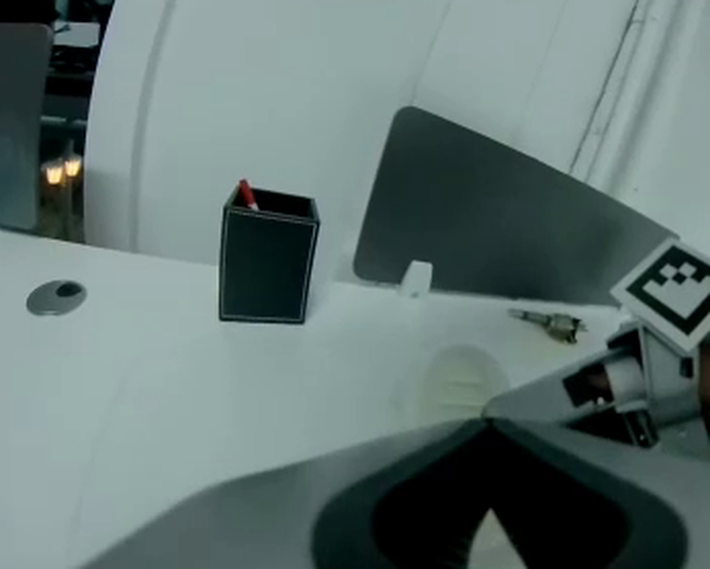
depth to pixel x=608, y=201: 41 cm
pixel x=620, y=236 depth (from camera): 45 cm
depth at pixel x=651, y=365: 11 cm
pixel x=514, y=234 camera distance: 42 cm
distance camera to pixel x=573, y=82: 55 cm
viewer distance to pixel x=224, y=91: 49 cm
